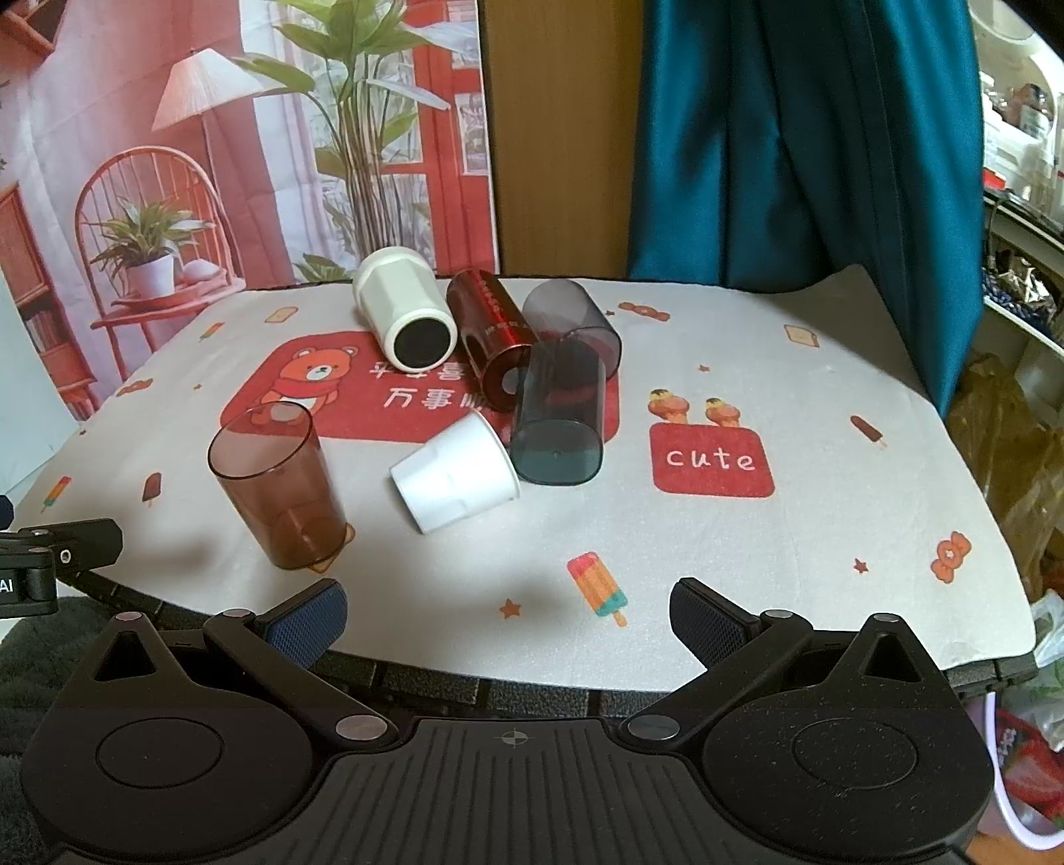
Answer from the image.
To get the tall white cup at <406, 317> to the position of the small white cup at <456, 473>, move it in camera terms 5.8cm to the right, 13.2cm down and 11.9cm back.
The red cup at <496, 340> is the target; the vertical direction the small white cup at <456, 473> needs to travel in the image is up.
